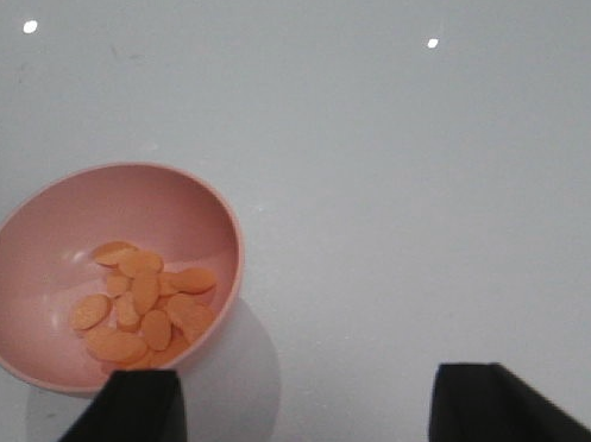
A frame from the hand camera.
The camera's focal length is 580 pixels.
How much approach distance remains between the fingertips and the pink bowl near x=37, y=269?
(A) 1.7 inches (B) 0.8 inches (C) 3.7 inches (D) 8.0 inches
D

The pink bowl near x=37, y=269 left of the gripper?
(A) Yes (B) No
A

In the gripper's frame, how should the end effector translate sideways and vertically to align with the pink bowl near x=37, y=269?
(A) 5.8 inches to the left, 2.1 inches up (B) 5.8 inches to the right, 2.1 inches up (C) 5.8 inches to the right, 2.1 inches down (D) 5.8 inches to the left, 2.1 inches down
D

